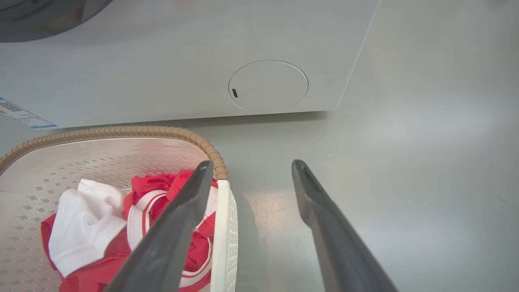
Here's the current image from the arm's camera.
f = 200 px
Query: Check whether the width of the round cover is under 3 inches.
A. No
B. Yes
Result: A
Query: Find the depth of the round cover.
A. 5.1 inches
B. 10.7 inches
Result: B
